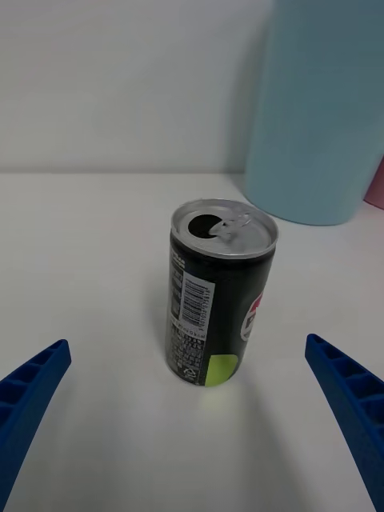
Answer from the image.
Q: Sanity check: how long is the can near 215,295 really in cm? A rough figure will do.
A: 11 cm.
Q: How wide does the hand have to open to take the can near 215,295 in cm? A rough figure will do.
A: 5 cm
